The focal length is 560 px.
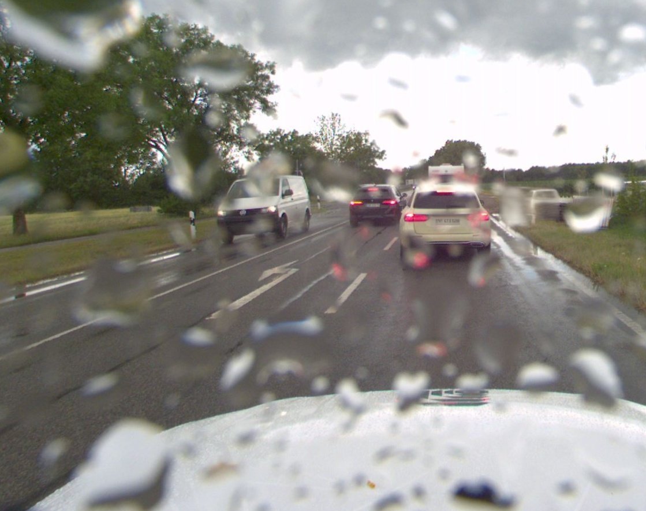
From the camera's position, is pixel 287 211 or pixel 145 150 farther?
pixel 145 150

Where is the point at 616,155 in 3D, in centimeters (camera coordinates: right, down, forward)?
(1756, -578, 3044)

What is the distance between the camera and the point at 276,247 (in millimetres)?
14434

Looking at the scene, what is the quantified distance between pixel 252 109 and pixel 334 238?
20992mm

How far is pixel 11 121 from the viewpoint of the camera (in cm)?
2140

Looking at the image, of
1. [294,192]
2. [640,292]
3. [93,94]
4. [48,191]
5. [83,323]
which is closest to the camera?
[640,292]

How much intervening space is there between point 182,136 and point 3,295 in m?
28.0

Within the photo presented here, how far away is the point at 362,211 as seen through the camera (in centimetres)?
1949

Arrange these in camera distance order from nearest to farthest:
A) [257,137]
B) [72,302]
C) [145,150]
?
1. [72,302]
2. [145,150]
3. [257,137]

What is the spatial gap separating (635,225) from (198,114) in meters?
29.2

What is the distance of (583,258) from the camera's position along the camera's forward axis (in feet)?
30.1

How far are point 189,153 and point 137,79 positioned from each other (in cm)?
599

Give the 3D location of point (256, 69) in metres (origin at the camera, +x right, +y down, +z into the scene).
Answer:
(-4.04, -11.73, 35.97)

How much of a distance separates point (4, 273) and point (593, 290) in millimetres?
12779

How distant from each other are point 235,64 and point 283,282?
95.5 ft

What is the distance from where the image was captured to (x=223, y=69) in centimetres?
3492

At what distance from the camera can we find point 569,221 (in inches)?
816

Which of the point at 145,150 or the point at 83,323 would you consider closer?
the point at 83,323

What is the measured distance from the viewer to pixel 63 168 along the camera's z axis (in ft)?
285

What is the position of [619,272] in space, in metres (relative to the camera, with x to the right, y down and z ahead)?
(4.29, 0.28, 7.56)

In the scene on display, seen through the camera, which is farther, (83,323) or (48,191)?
(48,191)

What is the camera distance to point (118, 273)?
12.1 metres

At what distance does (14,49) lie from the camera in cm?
1936
